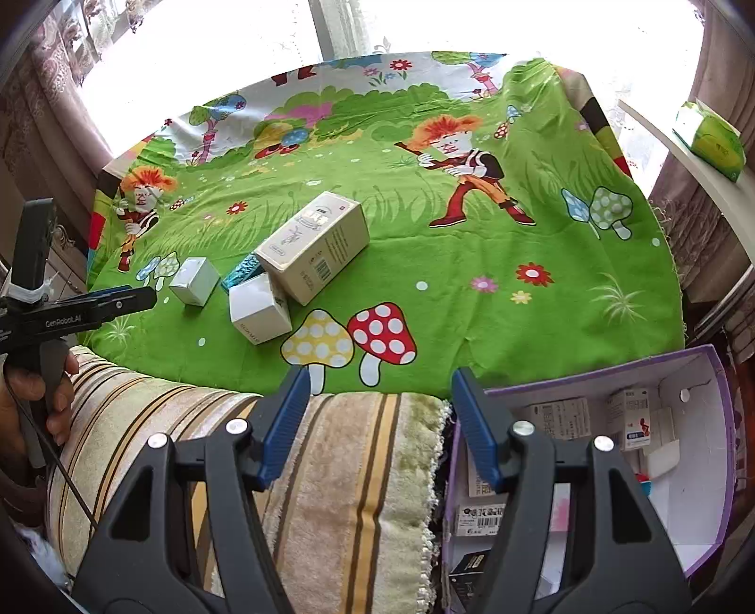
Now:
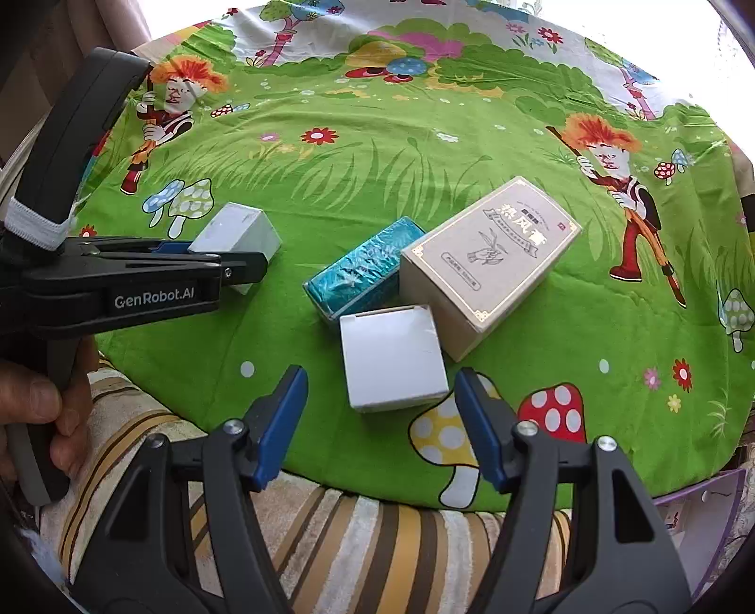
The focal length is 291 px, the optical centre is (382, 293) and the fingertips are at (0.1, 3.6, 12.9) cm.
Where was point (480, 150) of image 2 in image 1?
[333, 183]
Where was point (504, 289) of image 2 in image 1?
[297, 250]
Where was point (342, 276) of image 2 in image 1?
[235, 274]
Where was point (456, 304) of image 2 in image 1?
[272, 264]
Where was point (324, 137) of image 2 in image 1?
[239, 208]
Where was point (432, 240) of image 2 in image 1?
[267, 241]
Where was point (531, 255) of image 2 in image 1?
[316, 230]
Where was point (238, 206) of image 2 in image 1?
[192, 259]
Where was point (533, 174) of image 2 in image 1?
[373, 183]
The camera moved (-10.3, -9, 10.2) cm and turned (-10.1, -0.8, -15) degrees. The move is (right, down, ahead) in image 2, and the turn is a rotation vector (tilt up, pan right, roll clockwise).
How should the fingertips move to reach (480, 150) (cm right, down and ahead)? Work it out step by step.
In image 1: (333, 183)
Lens distortion: too large to triangulate
Depth by eye ≈ 23.7 cm
Right of the camera ≈ 9.1 cm
Down from the camera ≈ -13.3 cm
From the fingertips = (right, down, depth) − fingertips = (9.1, -13.3, 23.7) − (0.1, 3.6, 12.9) = (9.0, -16.9, 10.8) cm
Between the fingers? no
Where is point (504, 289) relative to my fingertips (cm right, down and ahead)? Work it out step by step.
In image 1: (297, 250)
Lens distortion: too large to triangulate
Depth by eye ≈ 11.8 cm
Right of the camera ≈ 5.3 cm
Down from the camera ≈ -0.2 cm
From the fingertips = (right, down, depth) − fingertips = (5.3, -0.2, 11.8) − (0.1, 3.6, 12.9) = (5.2, -3.8, -1.1) cm
Between the fingers? no
